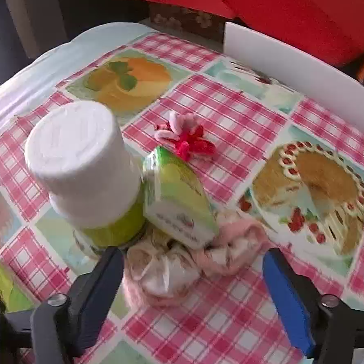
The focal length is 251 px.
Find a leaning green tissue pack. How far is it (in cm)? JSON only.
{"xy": [178, 200], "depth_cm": 13.8}
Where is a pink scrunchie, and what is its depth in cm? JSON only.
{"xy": [234, 247], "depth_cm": 16.3}
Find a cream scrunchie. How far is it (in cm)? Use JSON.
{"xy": [162, 274], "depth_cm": 15.3}
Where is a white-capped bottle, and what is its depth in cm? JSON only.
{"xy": [80, 156], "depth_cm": 10.2}
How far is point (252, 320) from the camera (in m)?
0.154
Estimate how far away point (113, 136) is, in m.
0.109
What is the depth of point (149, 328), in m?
0.151
